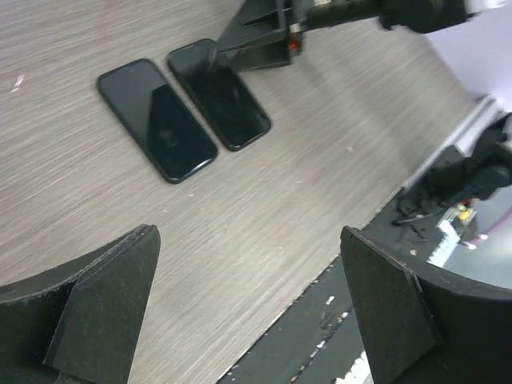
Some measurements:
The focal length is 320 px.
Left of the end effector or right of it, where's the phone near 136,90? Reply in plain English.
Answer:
Left, judging by the image.
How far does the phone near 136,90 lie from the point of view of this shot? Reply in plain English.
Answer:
About 35.9 cm from the camera.
